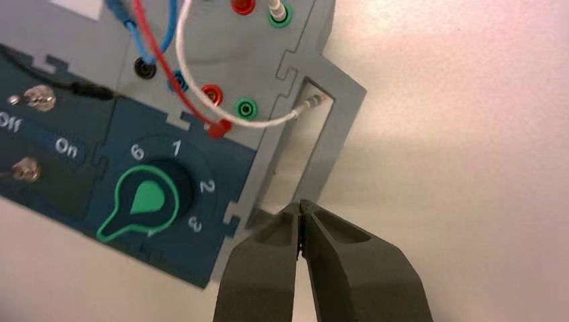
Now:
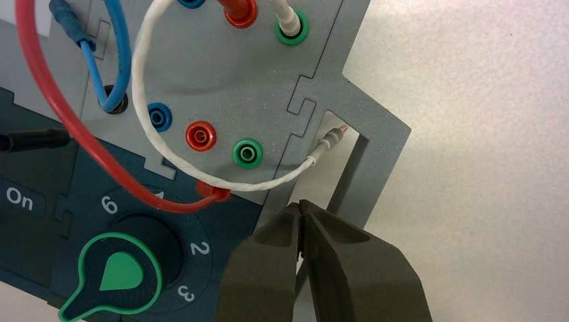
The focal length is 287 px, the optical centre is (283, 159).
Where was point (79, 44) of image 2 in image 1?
[125, 24]
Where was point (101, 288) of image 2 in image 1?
[132, 210]
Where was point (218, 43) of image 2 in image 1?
[226, 26]
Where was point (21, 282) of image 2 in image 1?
[62, 217]
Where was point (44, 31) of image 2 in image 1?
[95, 16]
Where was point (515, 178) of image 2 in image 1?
[466, 147]
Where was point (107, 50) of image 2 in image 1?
[144, 29]
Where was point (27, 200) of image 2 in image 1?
[72, 149]
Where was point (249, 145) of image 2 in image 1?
[247, 102]
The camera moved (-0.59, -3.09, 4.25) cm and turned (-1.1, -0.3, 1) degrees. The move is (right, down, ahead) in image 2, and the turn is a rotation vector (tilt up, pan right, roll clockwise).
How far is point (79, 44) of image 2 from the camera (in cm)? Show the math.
In image 1: (125, 24)
Lens distortion: small
Without the rotation = (125, 24) rotated by (1.1, 0.3, -1) degrees = (123, 20)
Shift in x = 123 − 79 = 44 px
Pixels from centre = 123 − 283 = -160 px
Depth = (focal length × move right − pixels from centre × move ahead) ÷ shift = (287 × (-0.59) − (-160) × 4.25) ÷ 44 = (-169.33 − (-680)) ÷ 44 = 510.67 ÷ 44 = 11.6 cm
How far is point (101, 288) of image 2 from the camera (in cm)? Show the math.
In image 1: (132, 210)
Lens distortion: small
Without the rotation = (132, 210) rotated by (1.1, 0.3, -1) degrees = (135, 207)
Shift in y = 207 − 288 = -81 px
Pixels from centre = 207 − 159 = 48 px
Depth = (focal length × move down − pixels from centre × move ahead) ÷ shift = (287 × (-3.09) − 48 × 4.25) ÷ (-81) = (-886.83 − 204) ÷ (-81) = -1090.83 ÷ (-81) = 13.5 cm
